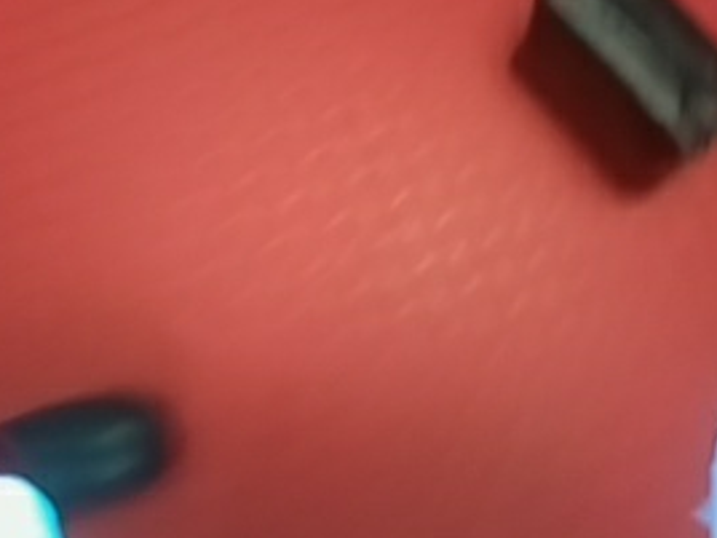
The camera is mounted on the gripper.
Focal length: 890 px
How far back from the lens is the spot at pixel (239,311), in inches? Approx. 8 inches.
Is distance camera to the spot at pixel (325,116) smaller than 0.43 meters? Yes.
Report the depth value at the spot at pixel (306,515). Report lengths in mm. Approx. 198 millimeters.
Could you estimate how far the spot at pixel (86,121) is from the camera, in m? Approx. 0.20 meters.
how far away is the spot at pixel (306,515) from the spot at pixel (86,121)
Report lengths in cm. Approx. 10 centimeters.
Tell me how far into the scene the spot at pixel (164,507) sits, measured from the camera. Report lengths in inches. Approx. 8 inches.
